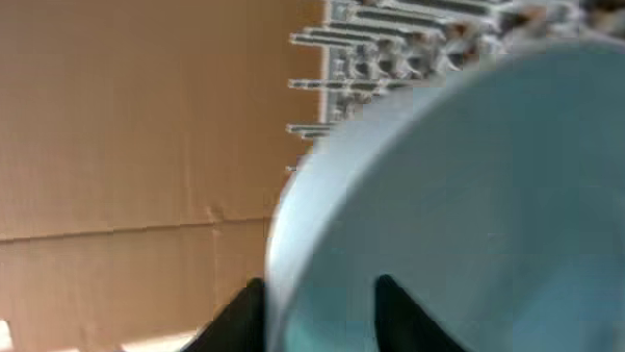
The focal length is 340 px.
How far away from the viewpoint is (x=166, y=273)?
54.5 centimetres

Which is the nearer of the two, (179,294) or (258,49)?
(258,49)

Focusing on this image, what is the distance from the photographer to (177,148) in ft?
1.651

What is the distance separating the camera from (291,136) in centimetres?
54.6

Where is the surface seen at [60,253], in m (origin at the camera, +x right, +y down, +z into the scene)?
(-0.372, 0.114, 0.497)

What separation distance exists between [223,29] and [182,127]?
152mm

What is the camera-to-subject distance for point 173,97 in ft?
1.587

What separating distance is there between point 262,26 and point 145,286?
0.443m

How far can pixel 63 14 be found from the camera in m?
0.429

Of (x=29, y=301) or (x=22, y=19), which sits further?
(x=29, y=301)

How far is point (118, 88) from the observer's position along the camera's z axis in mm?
463

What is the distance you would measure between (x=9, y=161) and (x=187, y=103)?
0.246m

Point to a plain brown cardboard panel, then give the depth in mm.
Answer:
(126, 112), 473 mm

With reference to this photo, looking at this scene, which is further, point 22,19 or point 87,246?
point 87,246

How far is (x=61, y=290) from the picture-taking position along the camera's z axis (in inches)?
20.09

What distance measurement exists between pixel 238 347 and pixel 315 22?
51.1 centimetres

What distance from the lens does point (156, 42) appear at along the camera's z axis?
46.1 cm

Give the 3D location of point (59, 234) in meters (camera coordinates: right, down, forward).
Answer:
(-0.368, 0.086, 0.490)
